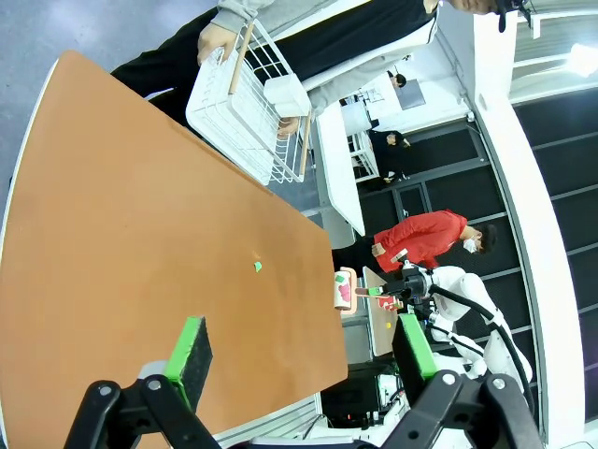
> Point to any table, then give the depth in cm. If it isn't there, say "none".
(113, 243), 43cm
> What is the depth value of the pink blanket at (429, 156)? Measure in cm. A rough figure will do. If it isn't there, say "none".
none
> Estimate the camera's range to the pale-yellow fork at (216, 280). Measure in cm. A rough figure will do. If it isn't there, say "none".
none
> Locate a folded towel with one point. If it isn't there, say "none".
none
